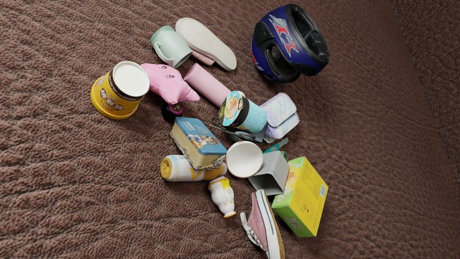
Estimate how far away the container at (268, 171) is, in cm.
104.4
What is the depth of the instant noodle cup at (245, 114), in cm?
100.3
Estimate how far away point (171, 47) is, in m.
0.92
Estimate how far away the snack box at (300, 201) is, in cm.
106.5
